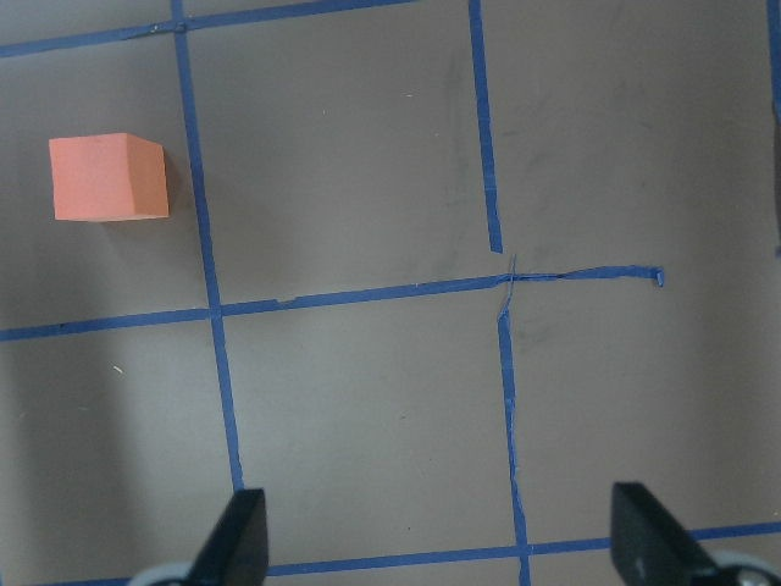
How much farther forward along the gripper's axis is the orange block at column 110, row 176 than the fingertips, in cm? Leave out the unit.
27.1
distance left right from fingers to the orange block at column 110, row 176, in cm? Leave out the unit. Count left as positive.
+22.4
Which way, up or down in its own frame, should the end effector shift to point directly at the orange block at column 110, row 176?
up
